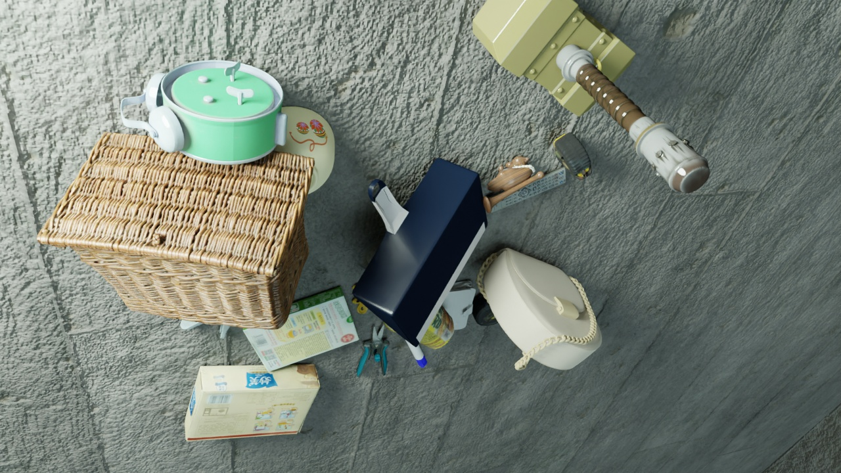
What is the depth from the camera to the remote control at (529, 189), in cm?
96.0
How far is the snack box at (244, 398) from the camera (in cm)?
108.5
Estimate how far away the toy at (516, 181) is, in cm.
90.3
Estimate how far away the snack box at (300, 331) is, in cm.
101.6
